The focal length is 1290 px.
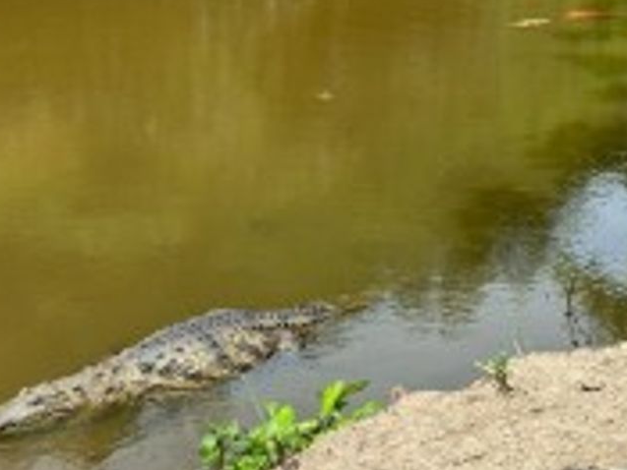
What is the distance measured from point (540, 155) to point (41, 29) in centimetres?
683

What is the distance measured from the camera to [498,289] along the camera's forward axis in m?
8.57

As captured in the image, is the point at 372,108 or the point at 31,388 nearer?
the point at 31,388

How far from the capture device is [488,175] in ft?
35.2

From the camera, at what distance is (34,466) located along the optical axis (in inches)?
252

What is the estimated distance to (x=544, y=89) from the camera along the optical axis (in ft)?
43.8

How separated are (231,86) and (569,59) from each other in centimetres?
387

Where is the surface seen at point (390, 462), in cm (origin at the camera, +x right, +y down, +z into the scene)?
(30, 90, 511)

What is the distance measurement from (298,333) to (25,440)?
73.5 inches

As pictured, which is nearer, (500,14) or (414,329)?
(414,329)

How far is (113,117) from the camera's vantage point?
12.2 metres

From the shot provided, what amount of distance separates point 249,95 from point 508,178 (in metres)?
3.48

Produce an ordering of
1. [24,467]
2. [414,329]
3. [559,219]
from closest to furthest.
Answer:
[24,467]
[414,329]
[559,219]

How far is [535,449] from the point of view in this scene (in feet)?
16.2

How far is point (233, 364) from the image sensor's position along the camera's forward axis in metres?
7.58

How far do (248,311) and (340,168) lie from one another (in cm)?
323

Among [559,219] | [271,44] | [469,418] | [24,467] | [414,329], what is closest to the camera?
[469,418]

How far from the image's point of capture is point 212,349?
7.42 meters

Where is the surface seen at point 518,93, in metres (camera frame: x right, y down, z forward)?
(2.09, -1.44, 13.24)

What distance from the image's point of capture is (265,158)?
11179mm

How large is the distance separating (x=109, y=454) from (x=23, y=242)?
3.01m

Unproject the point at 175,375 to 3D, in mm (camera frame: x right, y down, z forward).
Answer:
(-781, 795, 7325)

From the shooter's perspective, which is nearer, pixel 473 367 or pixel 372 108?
pixel 473 367
